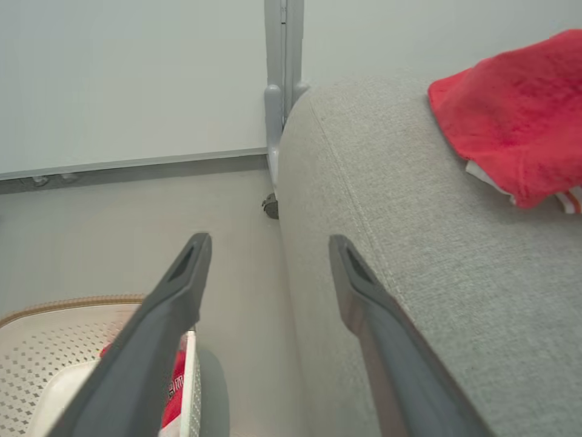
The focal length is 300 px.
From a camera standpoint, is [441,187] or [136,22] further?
[136,22]

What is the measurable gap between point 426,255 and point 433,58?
0.666 meters

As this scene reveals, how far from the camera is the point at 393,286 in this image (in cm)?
20.2

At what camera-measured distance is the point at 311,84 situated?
68.9 centimetres

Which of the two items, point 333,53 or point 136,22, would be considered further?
point 333,53

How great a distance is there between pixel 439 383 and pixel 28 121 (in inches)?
34.89

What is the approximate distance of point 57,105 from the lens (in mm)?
608

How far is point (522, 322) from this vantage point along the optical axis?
0.546 ft

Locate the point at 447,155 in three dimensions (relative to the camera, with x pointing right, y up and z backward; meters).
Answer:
(0.128, 0.052, -0.259)

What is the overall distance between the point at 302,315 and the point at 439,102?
0.250 metres

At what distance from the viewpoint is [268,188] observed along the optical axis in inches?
30.35

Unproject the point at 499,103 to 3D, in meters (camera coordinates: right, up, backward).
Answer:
(0.145, 0.080, -0.220)

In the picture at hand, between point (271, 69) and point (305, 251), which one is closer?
point (305, 251)

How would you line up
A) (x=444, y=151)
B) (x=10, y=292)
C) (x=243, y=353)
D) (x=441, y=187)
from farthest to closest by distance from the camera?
(x=10, y=292), (x=243, y=353), (x=444, y=151), (x=441, y=187)

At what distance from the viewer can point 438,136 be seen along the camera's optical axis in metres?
0.280

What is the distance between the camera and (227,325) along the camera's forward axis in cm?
51.1

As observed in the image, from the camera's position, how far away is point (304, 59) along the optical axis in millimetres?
649

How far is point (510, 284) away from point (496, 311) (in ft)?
0.063

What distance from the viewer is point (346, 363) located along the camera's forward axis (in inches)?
8.36

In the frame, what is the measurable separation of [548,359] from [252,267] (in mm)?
490

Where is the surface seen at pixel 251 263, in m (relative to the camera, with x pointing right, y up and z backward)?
(-0.083, -0.093, -0.605)

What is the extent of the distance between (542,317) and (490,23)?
2.456 feet

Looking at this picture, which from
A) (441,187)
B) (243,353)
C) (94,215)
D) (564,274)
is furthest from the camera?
(94,215)
